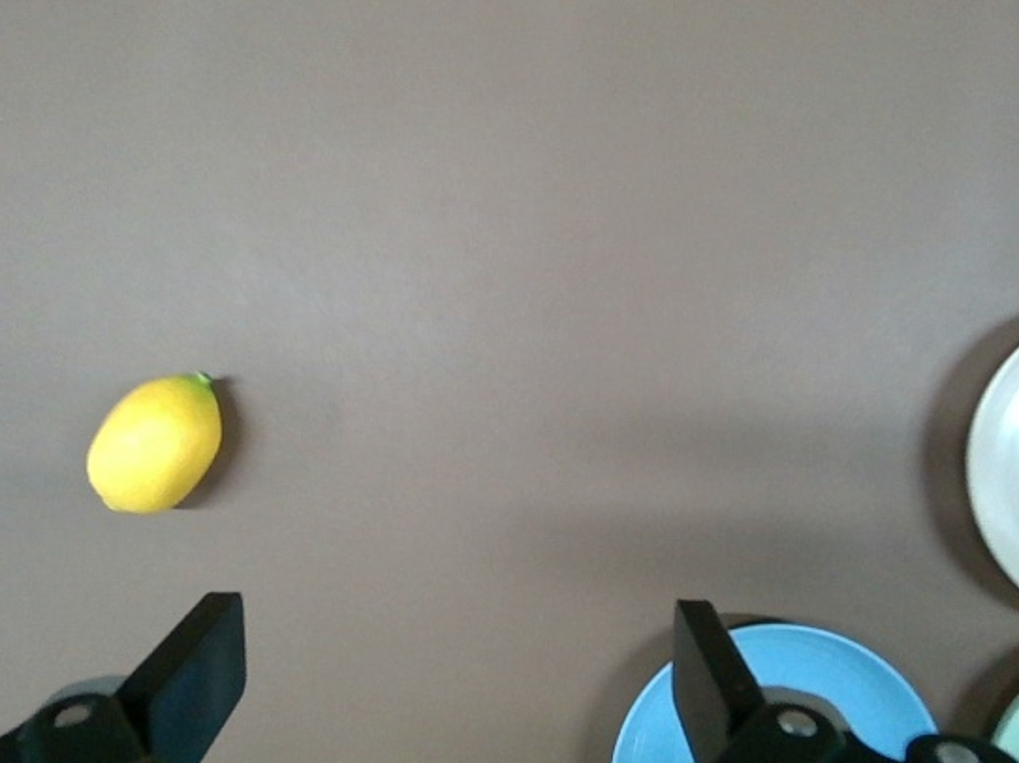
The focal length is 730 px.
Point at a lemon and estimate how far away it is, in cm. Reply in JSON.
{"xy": [155, 446], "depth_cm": 41.1}
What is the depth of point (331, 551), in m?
0.457
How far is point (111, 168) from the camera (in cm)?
46.4
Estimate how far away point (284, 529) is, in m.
0.458
